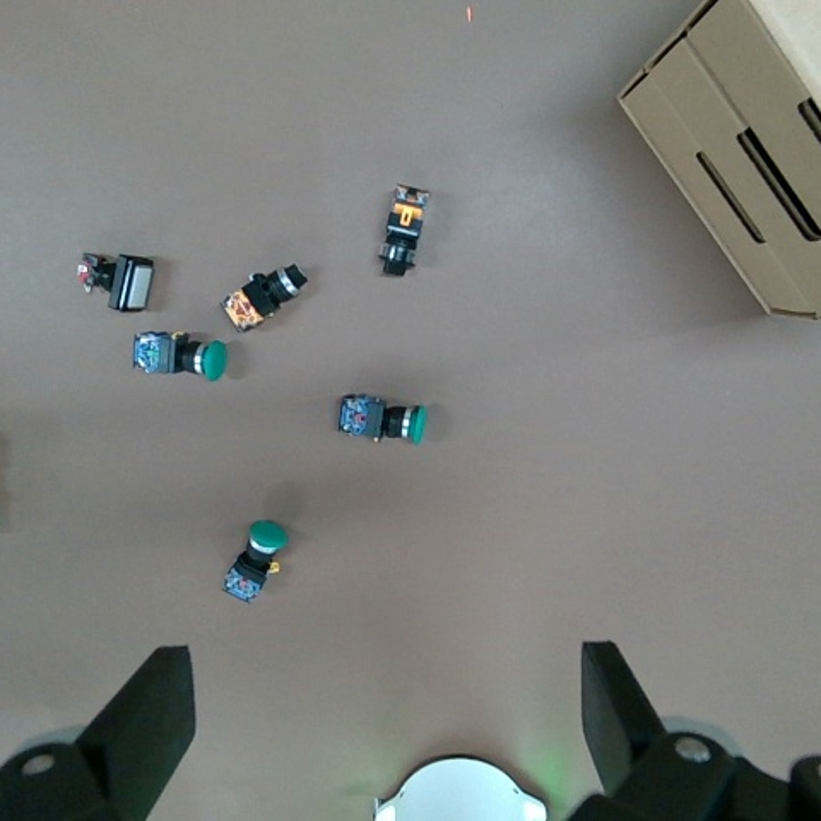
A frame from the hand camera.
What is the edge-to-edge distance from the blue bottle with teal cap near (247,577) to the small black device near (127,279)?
22.8 cm.
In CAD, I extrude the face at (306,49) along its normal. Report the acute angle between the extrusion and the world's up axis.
0°.
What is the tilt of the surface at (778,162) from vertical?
1°.
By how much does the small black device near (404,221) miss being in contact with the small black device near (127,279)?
20.8 cm.
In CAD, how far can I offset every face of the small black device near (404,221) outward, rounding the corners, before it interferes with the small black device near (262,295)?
6.9 cm.
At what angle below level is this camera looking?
77°.
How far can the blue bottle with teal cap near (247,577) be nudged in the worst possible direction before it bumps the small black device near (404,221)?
26.7 cm.
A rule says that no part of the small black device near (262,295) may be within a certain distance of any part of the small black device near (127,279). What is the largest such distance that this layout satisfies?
6.9 cm.
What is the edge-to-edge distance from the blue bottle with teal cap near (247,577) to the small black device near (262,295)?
18.7 cm.
